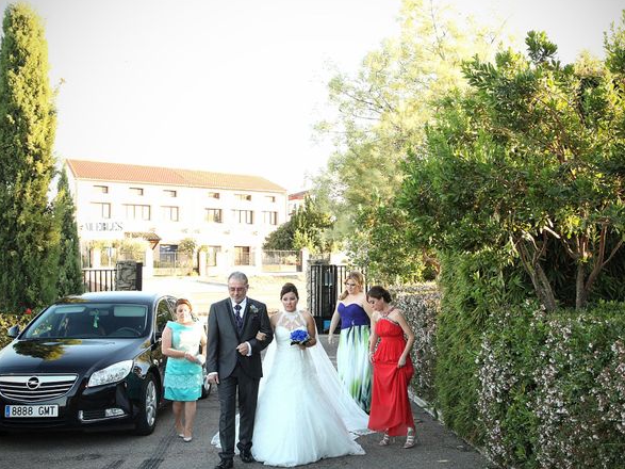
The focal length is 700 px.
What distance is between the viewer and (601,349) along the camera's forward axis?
5093 millimetres

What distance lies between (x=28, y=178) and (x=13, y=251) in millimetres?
1905

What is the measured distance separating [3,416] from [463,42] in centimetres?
2696

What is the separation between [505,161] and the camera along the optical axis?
21.1ft

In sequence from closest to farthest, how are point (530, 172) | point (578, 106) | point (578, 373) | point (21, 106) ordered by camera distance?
point (578, 373), point (530, 172), point (578, 106), point (21, 106)

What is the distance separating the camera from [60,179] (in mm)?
19858

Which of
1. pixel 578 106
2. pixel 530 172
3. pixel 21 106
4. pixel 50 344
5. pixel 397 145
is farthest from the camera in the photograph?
pixel 397 145

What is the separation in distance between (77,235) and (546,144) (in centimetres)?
2122

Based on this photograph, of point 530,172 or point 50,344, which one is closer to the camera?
point 530,172

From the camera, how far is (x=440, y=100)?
8296 mm

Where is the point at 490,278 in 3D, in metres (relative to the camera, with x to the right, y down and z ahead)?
(2.02, 0.50, 7.91)

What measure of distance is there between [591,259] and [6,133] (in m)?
15.1

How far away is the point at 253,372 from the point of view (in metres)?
7.33

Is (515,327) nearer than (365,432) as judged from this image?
Yes

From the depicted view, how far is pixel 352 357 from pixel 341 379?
43 cm

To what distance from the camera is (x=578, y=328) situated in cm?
539

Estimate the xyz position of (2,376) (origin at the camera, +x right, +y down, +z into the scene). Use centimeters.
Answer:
(-360, 165, 815)

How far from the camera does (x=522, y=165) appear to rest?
6.48 meters

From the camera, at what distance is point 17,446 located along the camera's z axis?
8232mm

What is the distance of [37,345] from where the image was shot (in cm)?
906

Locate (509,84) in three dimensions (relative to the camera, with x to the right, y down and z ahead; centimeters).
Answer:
(183, -139, 646)

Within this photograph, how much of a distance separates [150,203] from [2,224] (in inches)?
2478
